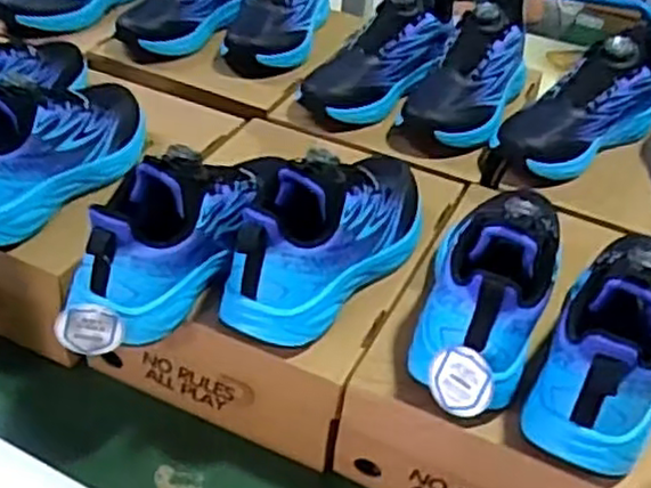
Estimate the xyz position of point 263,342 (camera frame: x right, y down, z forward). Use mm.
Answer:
(-47, 76, 614)

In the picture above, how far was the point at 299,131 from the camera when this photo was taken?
885 mm

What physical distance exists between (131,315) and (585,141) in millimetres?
512

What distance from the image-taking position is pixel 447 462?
60.2 centimetres

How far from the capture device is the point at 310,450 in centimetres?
65.7

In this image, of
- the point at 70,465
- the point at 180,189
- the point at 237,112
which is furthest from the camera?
the point at 237,112

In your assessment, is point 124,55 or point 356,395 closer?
point 356,395

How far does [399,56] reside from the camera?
90.9cm

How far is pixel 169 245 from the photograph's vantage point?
58.7 centimetres

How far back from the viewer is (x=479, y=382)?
1.807 ft

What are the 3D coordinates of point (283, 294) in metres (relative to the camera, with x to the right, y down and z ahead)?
(-0.032, 0.038, 0.596)

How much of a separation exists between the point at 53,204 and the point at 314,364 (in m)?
0.29

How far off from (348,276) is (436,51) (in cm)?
39.4

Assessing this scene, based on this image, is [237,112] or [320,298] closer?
[320,298]

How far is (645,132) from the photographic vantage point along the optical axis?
36.71 inches

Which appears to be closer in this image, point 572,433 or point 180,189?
point 572,433

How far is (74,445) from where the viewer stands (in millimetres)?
675

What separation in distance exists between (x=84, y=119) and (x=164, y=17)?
27.5 centimetres

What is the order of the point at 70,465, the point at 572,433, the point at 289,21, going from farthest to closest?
the point at 289,21, the point at 70,465, the point at 572,433

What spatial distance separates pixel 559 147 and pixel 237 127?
0.34 metres

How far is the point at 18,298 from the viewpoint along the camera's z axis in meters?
0.72

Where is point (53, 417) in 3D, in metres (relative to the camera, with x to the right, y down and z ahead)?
(-0.239, 0.152, 0.695)

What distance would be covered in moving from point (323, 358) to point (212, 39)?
1.727 ft
